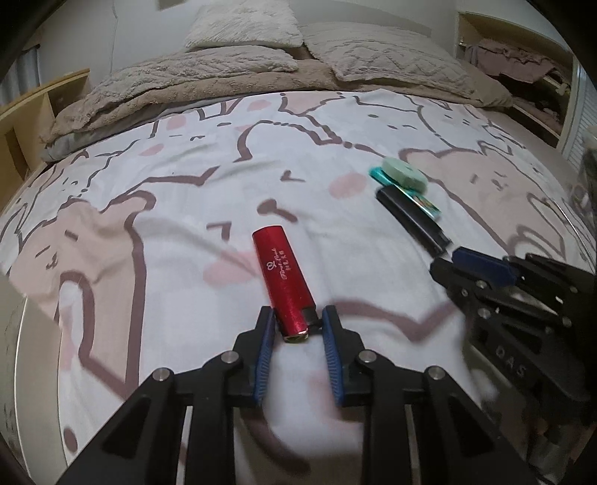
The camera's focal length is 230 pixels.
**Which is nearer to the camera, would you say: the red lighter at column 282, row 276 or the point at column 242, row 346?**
The point at column 242, row 346.

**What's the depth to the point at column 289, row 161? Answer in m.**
Approximately 0.222 m.

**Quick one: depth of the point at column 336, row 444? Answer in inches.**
Approximately 3.0 in.

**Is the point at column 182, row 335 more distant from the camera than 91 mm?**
Yes.

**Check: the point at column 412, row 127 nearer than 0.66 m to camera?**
Yes.

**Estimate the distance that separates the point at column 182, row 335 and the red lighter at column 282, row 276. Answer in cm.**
Approximately 6.8 cm.

